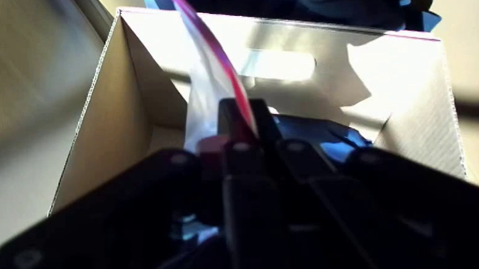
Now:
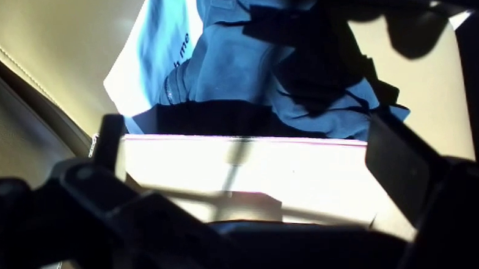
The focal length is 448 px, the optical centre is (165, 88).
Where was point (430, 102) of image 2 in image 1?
[464, 14]
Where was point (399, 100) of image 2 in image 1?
[432, 8]
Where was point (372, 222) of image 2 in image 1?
[386, 121]
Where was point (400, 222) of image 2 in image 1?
[416, 118]
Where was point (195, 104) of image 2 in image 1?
out of view
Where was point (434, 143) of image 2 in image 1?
[461, 55]
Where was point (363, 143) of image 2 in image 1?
[388, 30]
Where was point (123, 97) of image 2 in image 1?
out of view
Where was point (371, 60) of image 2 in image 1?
out of view
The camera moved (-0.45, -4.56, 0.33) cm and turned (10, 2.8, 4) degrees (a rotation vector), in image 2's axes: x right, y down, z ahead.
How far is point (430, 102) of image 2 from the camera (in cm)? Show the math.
In image 1: (464, 14)
Lens distortion: small
Corrected for the turn = (464, 14) rotated by (-10, -2.8, -4) degrees = (426, 75)
Disparity in y = 75 - 102 = -27 px
Pixels from centre = 75 - 88 = -13 px
Depth = (focal length × move down - pixels from centre × move ahead) / disparity = (448 × (-4.56) - (-13) × 0.33) / (-27) = (-2042.88 - (-4.29)) / (-27) = -2038.59 / (-27) = 75.5 cm
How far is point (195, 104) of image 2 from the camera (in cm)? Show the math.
In image 1: out of view, so can't triangulate
Depth ≈ 56.2 cm
